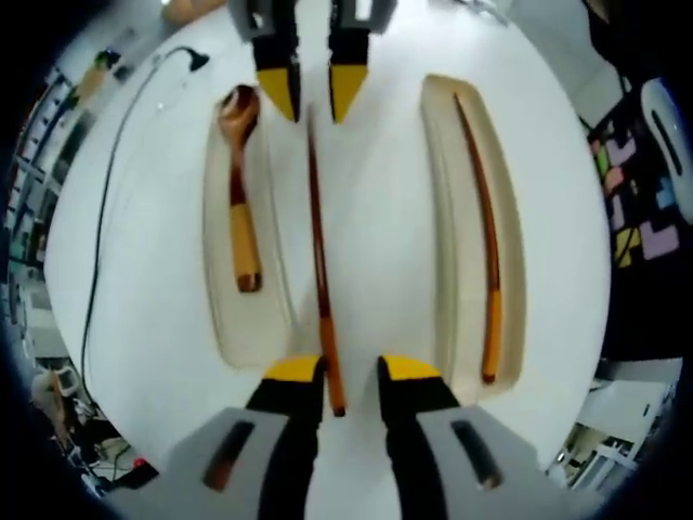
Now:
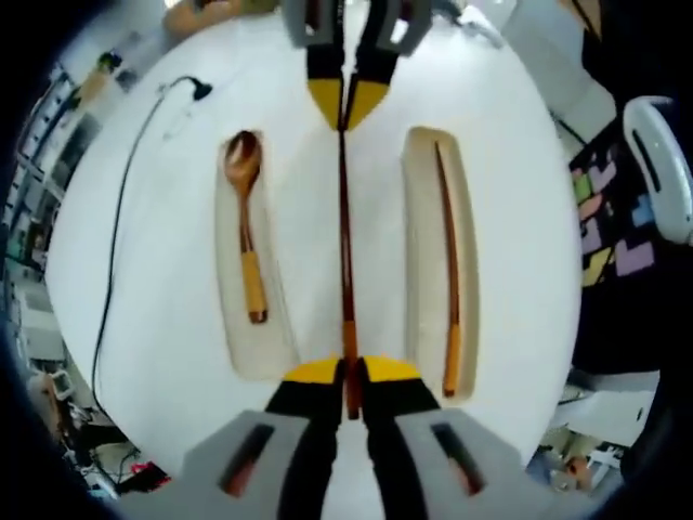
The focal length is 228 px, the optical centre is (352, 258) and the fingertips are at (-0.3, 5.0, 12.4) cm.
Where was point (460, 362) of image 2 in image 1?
[503, 340]
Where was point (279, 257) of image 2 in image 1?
[279, 221]
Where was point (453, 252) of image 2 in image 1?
[488, 210]
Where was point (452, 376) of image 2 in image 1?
[492, 358]
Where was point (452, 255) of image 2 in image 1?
[488, 213]
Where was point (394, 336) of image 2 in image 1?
[421, 318]
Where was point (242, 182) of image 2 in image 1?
[235, 132]
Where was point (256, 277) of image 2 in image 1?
[247, 233]
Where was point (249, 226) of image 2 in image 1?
[242, 179]
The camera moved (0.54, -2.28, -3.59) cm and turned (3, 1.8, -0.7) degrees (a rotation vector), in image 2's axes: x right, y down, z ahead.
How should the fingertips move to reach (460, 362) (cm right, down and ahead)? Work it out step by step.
Same point in image 1: (503, 340)
Lens distortion: too large to triangulate
Depth by eye: about 14.7 cm
Right of the camera: about 8.3 cm
Down from the camera: about 8.0 cm
Offset = (right, down, depth) - fingertips = (8.3, 8.0, 14.7) - (-0.3, 5.0, 12.4) = (8.6, 3.0, 2.3) cm
Between the fingers? no
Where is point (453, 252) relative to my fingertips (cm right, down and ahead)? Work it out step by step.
Same point in image 1: (488, 210)
Lens distortion: too large to triangulate
Depth by eye: about 17.0 cm
Right of the camera: about 8.1 cm
Down from the camera: about -0.4 cm
Offset = (right, down, depth) - fingertips = (8.1, -0.4, 17.0) - (-0.3, 5.0, 12.4) = (8.4, -5.4, 4.6) cm
Between the fingers? no
